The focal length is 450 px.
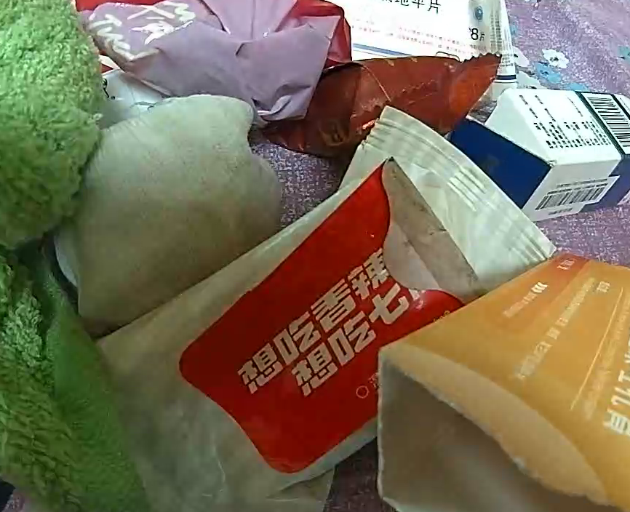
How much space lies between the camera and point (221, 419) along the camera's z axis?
0.291 feet

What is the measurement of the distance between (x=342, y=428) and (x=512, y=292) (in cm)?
4.4

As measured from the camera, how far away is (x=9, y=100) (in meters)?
0.060

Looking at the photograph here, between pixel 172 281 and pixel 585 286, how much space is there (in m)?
0.088

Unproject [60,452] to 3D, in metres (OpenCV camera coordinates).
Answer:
(-0.045, 0.037, 0.066)

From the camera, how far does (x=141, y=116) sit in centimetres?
8.6

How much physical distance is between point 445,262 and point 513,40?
0.209 meters

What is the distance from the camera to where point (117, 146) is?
0.081 meters

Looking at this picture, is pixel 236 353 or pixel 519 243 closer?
pixel 236 353

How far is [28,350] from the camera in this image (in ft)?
0.232

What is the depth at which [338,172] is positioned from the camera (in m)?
0.150

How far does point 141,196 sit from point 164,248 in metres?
0.011

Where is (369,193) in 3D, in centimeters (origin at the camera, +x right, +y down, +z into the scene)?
(1.1, -1.3, 9.1)

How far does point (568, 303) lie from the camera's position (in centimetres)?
7.8

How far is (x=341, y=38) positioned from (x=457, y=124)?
0.141ft

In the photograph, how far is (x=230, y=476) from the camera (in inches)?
3.52

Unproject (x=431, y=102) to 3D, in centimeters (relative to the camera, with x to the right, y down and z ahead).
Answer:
(3.3, -4.1, 11.6)

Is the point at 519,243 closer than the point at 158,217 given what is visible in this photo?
No

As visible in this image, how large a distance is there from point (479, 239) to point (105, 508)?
0.326ft

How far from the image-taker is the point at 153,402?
8.4cm
